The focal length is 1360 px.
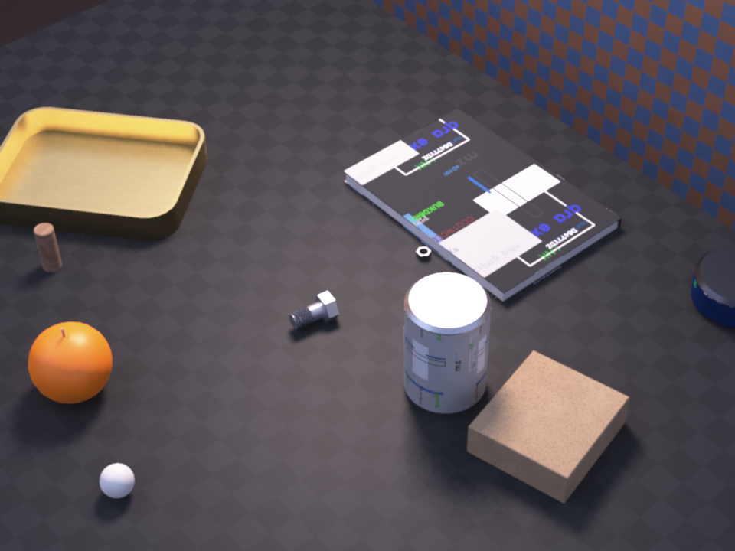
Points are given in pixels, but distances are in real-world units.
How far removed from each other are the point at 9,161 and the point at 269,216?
0.29 metres

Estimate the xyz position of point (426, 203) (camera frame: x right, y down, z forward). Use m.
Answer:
(0.060, -0.074, 1.395)

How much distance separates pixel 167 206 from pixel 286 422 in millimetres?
320

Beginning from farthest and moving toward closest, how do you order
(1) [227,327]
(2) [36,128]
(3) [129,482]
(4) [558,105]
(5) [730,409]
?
(4) [558,105] → (2) [36,128] → (1) [227,327] → (5) [730,409] → (3) [129,482]

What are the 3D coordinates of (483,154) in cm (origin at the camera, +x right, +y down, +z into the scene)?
(12.3, -12.8, 144.9)

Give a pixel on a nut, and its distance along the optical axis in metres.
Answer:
(423,255), 1.350 metres

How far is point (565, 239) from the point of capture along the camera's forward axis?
135.1cm

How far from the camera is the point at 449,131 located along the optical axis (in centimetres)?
148.0

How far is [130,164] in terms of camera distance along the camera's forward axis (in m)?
1.47

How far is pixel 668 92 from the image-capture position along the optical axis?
5.240ft

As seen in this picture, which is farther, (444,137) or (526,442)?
(444,137)

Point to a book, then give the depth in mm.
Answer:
(482, 203), 1392 mm

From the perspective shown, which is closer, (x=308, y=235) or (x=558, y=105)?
(x=308, y=235)

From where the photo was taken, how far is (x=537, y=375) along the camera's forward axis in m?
1.20

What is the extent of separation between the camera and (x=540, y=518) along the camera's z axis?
1128 millimetres

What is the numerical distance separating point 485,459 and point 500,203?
0.32m

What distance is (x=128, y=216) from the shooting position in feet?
4.47

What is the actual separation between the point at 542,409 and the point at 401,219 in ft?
0.99

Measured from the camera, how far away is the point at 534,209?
1385 mm
